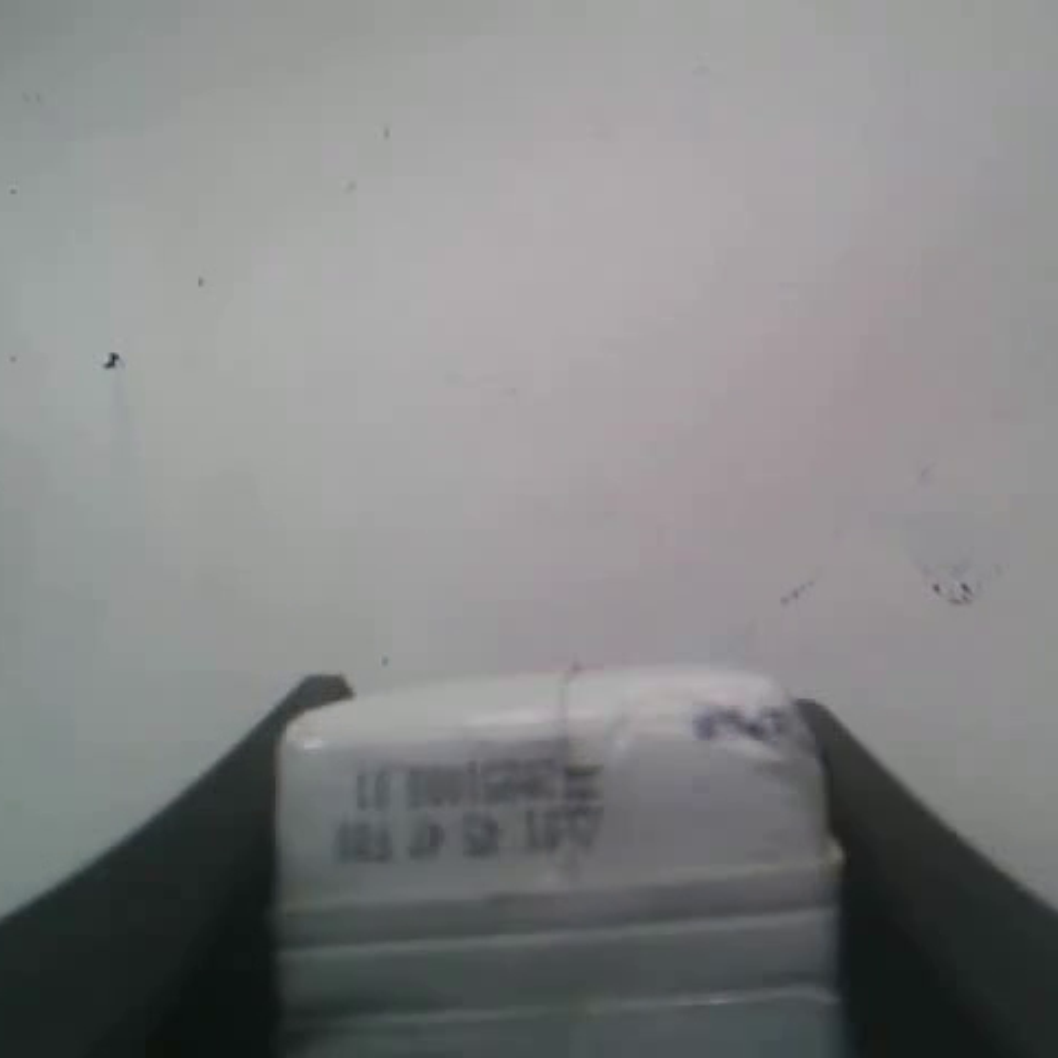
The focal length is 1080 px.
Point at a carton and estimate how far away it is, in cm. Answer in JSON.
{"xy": [558, 847], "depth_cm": 8.4}
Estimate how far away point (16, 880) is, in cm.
19.8
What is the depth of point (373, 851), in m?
0.084
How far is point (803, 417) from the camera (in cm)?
19.0
